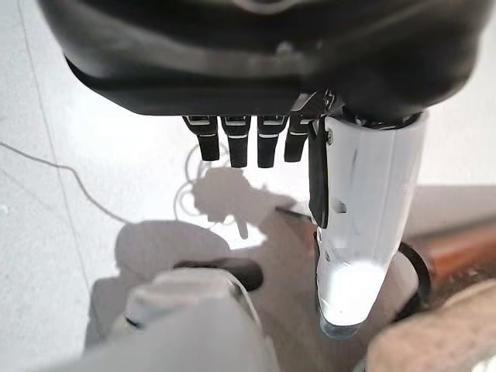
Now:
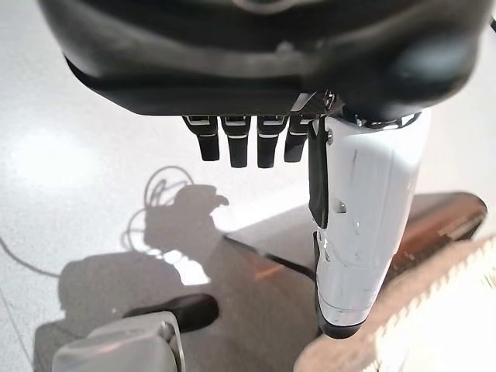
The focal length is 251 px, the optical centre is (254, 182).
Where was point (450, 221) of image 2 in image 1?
out of view
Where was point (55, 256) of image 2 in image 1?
[120, 198]
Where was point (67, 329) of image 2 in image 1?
[123, 267]
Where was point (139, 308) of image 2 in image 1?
[189, 260]
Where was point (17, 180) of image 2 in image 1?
[94, 123]
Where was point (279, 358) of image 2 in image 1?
[319, 340]
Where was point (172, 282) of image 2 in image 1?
[222, 242]
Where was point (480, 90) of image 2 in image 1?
out of view
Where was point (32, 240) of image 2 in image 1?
[102, 180]
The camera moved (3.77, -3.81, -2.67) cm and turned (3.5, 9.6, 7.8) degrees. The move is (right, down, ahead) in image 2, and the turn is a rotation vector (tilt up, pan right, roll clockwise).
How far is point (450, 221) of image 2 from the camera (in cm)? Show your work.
Same point in image 1: out of view, so can't triangulate
Estimated depth ≈ 32.4 cm
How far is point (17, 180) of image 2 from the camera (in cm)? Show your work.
Same point in image 1: (94, 123)
Lens distortion: small
Without the rotation = (94, 123) rotated by (-3.5, -9.6, -7.8) degrees = (23, 160)
Disparity in y = 160 - 180 = -20 px
Pixels from centre = 160 - 182 = -22 px
Depth = (focal length × move down - pixels from centre × move ahead) / disparity = (251 × (-3.81) - (-22) × (-2.67)) / (-20) = (-956.31 - 58.74) / (-20) = -1015.05 / (-20) = 50.8 cm
